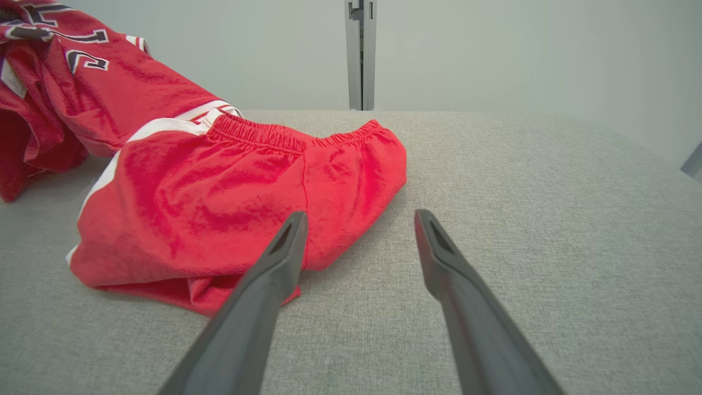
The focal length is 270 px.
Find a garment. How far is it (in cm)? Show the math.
Location: (201, 188)
Edge pixels: (85, 202), (372, 223)
Apparent size = sqrt((372 - 85)^2 + (223 - 202)^2) = 288 px
Actual size ≈ 20.7 cm
Distance from the camera = focal length * actual size / apparent size = 270 * 20.7 / 288 = 19.4 cm
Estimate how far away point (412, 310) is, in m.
0.181
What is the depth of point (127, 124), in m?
0.257
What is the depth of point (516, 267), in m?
0.201
